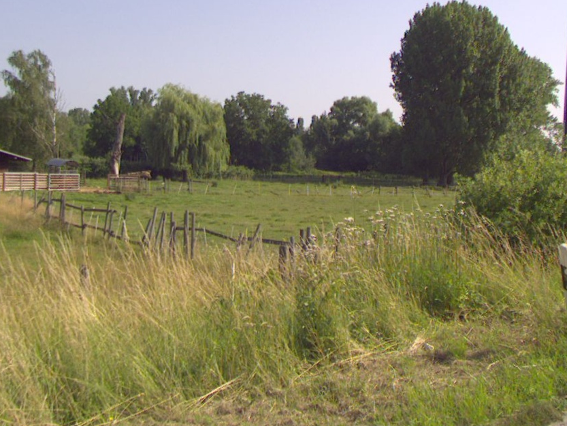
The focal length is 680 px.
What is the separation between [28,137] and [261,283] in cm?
7153

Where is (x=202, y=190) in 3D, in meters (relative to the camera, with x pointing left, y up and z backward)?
(8.84, 2.37, -72.23)

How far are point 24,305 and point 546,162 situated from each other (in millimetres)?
9107

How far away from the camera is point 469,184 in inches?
468

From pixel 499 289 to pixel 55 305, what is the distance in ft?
25.7

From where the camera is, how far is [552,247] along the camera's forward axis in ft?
36.9

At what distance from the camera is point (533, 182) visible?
11376mm

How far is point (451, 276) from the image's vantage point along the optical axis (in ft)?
27.9

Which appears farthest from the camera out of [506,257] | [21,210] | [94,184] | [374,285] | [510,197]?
[94,184]

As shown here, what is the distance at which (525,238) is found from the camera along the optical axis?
11.2 m

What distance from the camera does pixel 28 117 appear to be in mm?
71964

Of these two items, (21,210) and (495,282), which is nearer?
(495,282)

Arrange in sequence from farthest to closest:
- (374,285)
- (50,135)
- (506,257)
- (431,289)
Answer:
1. (50,135)
2. (506,257)
3. (431,289)
4. (374,285)

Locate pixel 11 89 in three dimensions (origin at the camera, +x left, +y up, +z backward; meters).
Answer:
(29.56, 12.83, -70.48)

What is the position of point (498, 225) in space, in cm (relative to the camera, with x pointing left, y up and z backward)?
(-336, -19, -1108)

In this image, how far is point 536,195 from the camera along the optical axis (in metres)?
11.7

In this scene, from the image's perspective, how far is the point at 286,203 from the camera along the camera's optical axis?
5955 centimetres

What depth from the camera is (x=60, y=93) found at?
69.9 metres

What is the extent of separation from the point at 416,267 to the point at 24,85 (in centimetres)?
6934

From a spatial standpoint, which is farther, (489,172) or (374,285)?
(489,172)

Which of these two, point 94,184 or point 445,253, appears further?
point 94,184

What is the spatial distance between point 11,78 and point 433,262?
69.8 metres

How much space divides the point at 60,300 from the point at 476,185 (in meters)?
8.06
